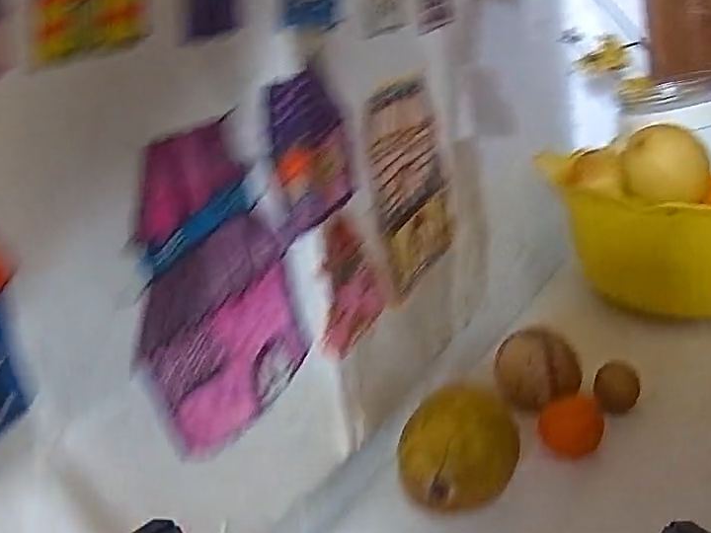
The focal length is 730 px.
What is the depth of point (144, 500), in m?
0.229
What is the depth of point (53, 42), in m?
0.177
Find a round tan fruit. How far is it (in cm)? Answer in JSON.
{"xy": [460, 442], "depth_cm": 31.4}
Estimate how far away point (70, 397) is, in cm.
20.6
